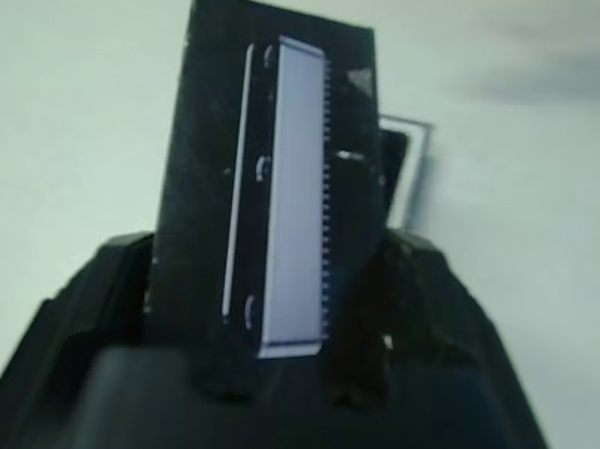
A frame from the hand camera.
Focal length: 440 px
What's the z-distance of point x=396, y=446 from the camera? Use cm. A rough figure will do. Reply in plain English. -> I'd estimate 5 cm.
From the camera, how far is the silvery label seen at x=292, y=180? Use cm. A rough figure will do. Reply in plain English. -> Its depth is about 11 cm.
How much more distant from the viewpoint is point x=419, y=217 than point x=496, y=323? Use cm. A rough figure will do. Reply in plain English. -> That's about 4 cm.
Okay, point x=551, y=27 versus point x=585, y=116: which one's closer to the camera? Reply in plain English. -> Pretty sure it's point x=585, y=116.
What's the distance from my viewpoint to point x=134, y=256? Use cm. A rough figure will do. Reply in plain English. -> I'd estimate 9 cm.
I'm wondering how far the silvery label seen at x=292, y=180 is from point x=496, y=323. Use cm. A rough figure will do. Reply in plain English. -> Best guess: 17 cm.
